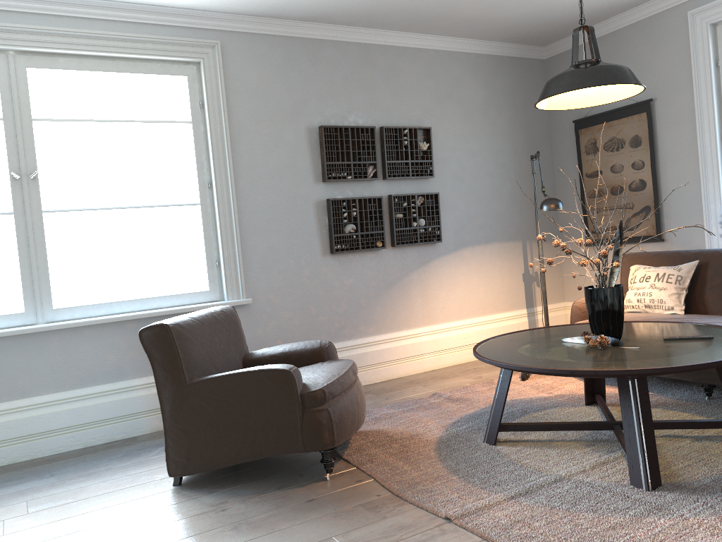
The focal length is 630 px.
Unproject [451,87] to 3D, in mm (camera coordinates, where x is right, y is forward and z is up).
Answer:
(773, 5336, 1533)

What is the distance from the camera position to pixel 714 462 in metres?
2.64

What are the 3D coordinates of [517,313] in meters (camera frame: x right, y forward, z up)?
(1.41, 5.63, -0.42)

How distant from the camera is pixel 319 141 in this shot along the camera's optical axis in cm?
470

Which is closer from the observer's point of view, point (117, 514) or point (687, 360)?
point (687, 360)

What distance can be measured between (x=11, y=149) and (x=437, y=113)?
125 inches

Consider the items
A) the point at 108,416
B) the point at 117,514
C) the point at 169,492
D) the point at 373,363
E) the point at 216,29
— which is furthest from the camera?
the point at 373,363

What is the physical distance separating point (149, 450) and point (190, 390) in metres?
0.96

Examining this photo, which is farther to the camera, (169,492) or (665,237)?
(665,237)

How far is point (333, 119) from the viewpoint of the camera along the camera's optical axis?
4767mm

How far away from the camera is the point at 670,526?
212cm

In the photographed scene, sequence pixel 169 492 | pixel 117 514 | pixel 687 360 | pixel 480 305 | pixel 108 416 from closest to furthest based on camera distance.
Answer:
pixel 687 360
pixel 117 514
pixel 169 492
pixel 108 416
pixel 480 305

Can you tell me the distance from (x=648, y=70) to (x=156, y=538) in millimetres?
4787

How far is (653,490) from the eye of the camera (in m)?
2.42

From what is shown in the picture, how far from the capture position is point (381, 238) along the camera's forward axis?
4.89 metres

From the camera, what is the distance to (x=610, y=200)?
5.36 meters

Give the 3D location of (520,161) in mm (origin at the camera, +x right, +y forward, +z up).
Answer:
(1459, 5711, 964)

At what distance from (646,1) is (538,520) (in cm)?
422

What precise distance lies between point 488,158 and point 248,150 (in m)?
2.22

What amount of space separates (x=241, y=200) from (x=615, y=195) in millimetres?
3147

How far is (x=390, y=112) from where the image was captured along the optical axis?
5.02m

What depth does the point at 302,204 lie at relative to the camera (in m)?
4.63

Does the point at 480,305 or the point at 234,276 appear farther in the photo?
the point at 480,305
